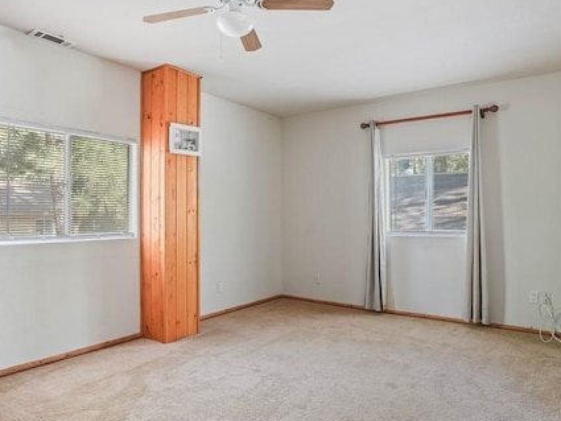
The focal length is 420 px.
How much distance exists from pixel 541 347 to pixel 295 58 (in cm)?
335

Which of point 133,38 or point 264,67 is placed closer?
point 133,38

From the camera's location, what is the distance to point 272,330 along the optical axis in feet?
13.9

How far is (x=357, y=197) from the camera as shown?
17.5ft

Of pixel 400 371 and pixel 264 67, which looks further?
pixel 264 67

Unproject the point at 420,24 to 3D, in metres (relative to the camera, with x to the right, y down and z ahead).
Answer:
(1.00, -1.34, 3.07)

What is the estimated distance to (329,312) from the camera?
16.7ft

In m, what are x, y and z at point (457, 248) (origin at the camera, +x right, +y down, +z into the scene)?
(1.95, 0.43, 4.65)

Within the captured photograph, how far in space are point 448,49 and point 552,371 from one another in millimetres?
2655

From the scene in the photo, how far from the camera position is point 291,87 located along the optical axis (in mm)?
4586

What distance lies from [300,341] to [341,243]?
1874 mm

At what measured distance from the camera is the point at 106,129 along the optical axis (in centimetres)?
374

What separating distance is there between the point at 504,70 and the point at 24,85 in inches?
167

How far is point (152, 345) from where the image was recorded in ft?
12.2

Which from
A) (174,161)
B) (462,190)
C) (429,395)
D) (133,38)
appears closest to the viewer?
(429,395)

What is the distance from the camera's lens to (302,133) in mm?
5806

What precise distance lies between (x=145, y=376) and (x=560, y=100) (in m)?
4.48

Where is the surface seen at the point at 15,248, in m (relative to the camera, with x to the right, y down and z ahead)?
(-1.99, 0.29, 3.06)

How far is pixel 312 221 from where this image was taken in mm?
5723

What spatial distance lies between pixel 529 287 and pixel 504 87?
2051 mm

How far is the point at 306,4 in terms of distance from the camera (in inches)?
89.1

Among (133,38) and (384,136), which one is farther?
(384,136)

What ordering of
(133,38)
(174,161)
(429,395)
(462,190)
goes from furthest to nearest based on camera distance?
1. (462,190)
2. (174,161)
3. (133,38)
4. (429,395)
